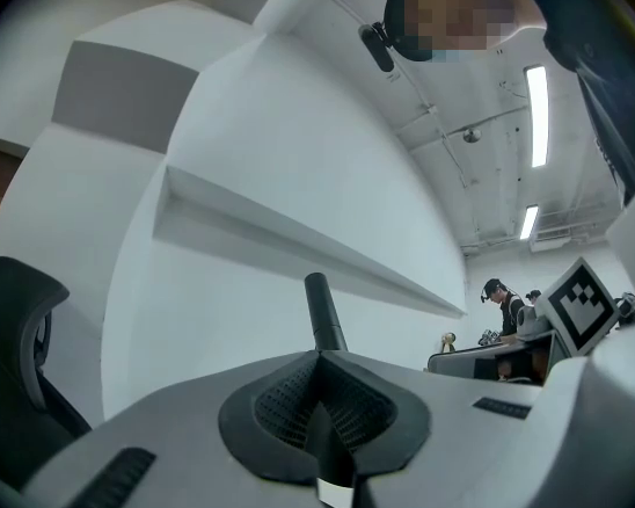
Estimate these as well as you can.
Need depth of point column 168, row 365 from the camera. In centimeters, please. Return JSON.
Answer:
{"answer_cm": 35.0}
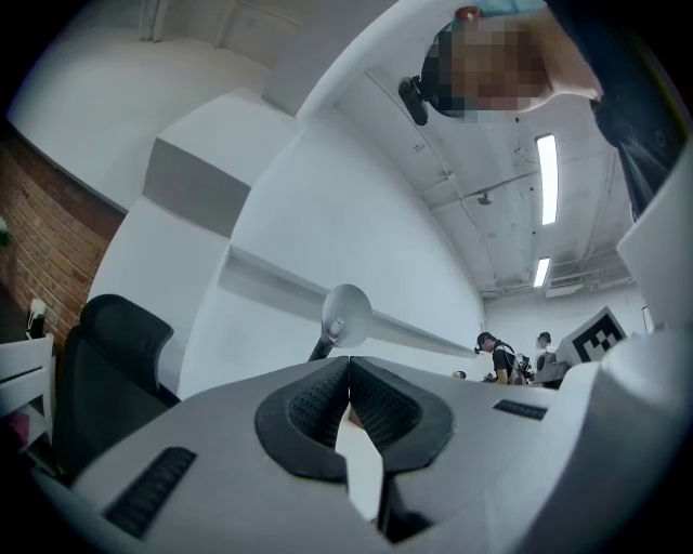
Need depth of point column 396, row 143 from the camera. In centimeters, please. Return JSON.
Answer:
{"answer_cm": 134.6}
